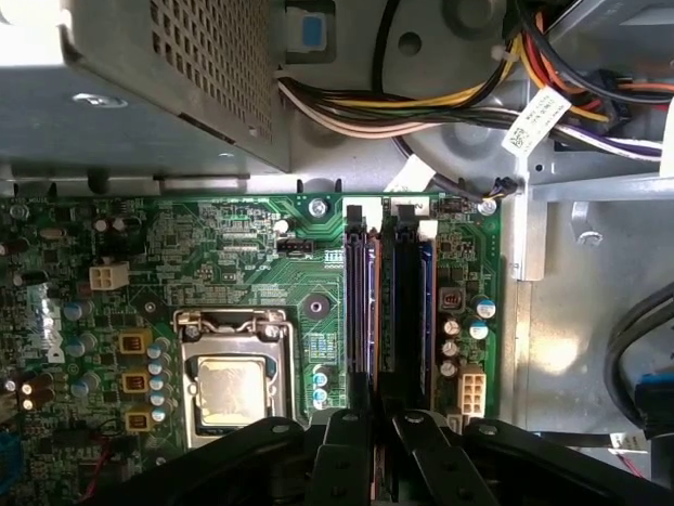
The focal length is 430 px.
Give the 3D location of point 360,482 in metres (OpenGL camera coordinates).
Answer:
(0.004, -0.042, -0.078)

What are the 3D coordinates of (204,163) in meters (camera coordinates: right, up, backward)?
(-0.044, 0.030, -0.141)

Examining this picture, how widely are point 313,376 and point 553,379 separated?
118 millimetres

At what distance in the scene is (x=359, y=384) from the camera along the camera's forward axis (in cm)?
14.8

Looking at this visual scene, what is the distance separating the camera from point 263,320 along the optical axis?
0.621 ft

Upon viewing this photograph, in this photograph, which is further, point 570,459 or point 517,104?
point 517,104

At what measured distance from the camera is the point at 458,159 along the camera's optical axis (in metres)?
0.191

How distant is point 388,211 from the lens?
0.562 feet

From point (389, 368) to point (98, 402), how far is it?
137mm

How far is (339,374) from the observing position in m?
0.192

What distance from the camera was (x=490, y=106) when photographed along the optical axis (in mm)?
179

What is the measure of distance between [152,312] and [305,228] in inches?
3.12

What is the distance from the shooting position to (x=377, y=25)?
18.5cm

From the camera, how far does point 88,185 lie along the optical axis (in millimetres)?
193

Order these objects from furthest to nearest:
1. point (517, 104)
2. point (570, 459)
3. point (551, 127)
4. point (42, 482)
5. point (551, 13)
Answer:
1. point (42, 482)
2. point (517, 104)
3. point (551, 127)
4. point (551, 13)
5. point (570, 459)

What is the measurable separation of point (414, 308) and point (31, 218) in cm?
17.2

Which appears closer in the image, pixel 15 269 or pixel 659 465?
pixel 659 465

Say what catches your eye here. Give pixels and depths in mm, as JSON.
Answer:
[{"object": "square silver processor", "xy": [233, 392], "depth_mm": 191}, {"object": "perforated metal power supply", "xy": [156, 80], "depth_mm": 60}, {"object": "green motherboard", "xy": [243, 254], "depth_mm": 188}]
